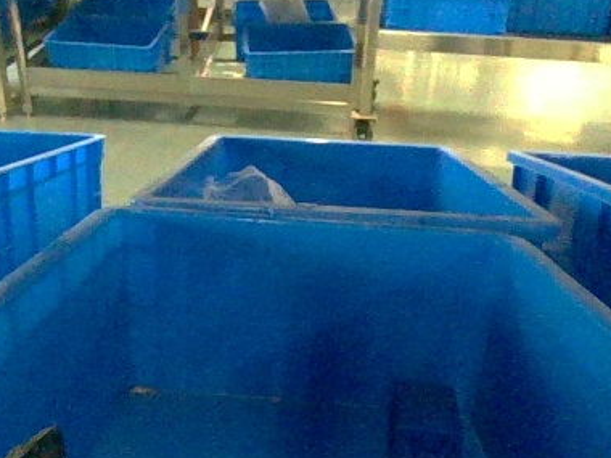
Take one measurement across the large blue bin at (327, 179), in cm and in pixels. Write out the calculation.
Physical span: about 35.2 cm
Edge pixels: (182, 165), (525, 198)
Apparent span = sqrt((525 - 182)^2 + (198 - 165)^2) = 345 px
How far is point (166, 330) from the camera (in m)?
0.533
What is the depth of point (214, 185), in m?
0.779
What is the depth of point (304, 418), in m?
0.517
